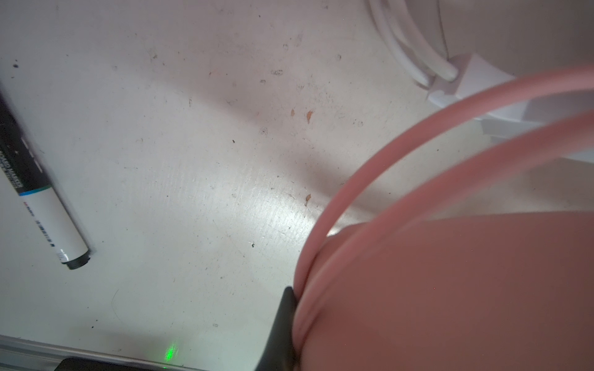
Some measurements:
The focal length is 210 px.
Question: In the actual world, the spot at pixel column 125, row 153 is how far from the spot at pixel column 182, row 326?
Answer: It comes to 17 centimetres.

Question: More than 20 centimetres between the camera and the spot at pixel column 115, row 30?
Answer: nope

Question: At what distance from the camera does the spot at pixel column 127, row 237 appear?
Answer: About 18 centimetres.

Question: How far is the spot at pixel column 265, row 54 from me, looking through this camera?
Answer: Looks like 14 centimetres.

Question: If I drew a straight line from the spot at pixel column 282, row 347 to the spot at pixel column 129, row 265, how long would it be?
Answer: Approximately 20 centimetres.

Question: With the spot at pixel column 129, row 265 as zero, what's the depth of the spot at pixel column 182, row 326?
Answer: Roughly 3 centimetres.

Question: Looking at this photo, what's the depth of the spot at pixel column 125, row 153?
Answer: The depth is 15 centimetres.

